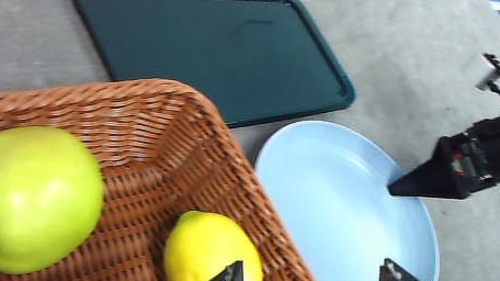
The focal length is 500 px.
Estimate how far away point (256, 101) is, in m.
0.48
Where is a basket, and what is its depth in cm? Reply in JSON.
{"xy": [171, 159], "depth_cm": 37.6}
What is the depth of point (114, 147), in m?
0.36
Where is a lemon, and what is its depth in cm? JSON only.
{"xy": [206, 242], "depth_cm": 31.0}
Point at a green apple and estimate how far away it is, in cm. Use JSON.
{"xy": [27, 183], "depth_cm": 24.8}
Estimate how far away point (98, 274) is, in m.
0.31
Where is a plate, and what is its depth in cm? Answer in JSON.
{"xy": [325, 176], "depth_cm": 48.9}
